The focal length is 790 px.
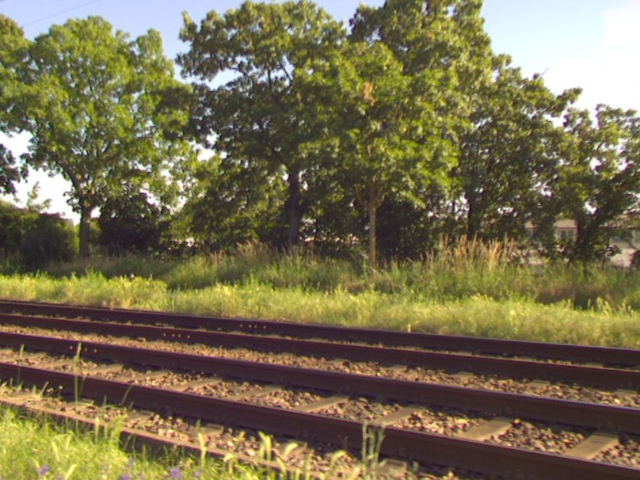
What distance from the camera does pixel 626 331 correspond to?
31.2ft

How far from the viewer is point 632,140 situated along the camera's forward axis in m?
26.3

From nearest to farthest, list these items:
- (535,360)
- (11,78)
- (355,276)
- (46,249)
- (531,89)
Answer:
(535,360) < (355,276) < (531,89) < (46,249) < (11,78)

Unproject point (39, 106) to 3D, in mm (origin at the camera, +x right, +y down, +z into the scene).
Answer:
(-11025, -5063, 29863)

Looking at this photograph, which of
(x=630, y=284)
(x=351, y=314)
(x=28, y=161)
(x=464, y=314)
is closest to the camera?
(x=464, y=314)

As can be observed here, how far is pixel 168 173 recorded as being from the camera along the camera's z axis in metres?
40.8

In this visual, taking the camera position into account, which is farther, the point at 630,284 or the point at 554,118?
the point at 554,118

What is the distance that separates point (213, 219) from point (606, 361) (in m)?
29.6

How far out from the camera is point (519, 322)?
10.2 meters

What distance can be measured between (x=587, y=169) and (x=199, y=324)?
19.3 meters

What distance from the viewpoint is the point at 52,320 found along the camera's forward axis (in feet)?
44.3

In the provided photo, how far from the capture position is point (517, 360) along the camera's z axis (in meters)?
8.55

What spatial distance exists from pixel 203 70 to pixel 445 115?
405 inches

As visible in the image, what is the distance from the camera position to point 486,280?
18760mm

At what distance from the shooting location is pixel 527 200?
26.5 meters

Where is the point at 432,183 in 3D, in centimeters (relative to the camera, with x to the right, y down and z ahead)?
(270, -135, 1978)

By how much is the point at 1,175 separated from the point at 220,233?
11536 millimetres

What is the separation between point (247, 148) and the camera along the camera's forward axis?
30.5 metres

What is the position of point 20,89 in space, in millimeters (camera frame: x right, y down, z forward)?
(-12014, -5863, 30430)

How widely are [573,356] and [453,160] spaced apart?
11.6m

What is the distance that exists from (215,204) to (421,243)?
11.6 meters

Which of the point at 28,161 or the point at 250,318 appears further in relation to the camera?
the point at 28,161

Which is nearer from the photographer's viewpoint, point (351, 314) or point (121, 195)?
point (351, 314)
